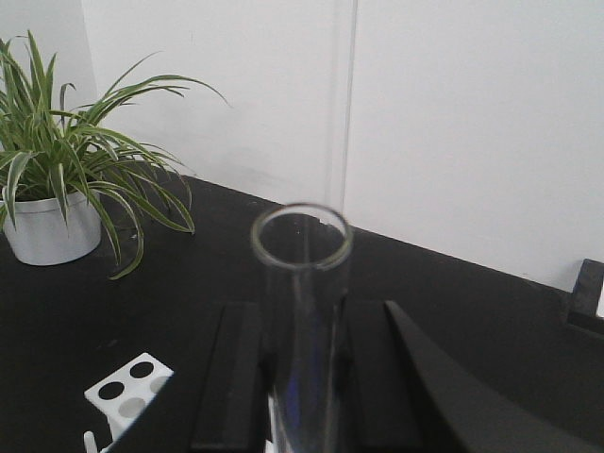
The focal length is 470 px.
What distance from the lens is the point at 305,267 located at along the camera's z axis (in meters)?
0.089

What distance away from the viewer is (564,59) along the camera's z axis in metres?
0.652

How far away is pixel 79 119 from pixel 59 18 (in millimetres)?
495

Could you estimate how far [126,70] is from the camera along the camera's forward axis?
3.752ft

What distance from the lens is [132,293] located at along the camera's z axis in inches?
28.83

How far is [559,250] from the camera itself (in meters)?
0.749

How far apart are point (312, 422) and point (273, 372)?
1.7 centimetres

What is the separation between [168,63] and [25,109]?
1.246 feet

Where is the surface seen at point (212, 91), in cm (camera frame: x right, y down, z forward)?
(-19.4, -26.1, 101.6)

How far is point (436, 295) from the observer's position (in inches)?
29.31

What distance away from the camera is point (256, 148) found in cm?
100.9

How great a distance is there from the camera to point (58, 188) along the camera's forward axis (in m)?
0.620

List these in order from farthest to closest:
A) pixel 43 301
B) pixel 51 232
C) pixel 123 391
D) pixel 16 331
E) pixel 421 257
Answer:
pixel 421 257, pixel 51 232, pixel 43 301, pixel 16 331, pixel 123 391

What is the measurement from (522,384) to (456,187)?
33.5 cm

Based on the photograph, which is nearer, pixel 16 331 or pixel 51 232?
pixel 16 331

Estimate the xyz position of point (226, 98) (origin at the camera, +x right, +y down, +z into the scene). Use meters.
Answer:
(-0.161, -0.242, 1.003)

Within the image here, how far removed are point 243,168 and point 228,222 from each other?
6.23 inches

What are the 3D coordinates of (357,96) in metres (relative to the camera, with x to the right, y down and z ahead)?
(0.099, -0.206, 0.839)

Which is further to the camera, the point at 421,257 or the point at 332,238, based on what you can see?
the point at 421,257

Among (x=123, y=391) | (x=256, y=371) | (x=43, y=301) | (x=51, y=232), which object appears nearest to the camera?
(x=256, y=371)

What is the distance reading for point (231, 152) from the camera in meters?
1.052

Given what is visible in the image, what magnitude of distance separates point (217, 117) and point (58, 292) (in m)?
0.491
